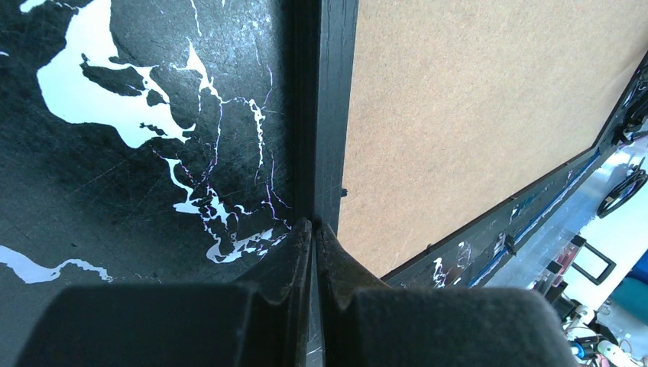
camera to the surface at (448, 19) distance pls 14 centimetres
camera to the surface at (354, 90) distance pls 13 centimetres
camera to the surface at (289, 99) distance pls 12 centimetres
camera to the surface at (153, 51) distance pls 9 centimetres
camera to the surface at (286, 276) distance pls 8 centimetres
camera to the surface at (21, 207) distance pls 9 centimetres
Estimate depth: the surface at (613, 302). 206 centimetres
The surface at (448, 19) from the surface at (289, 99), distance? 8 centimetres
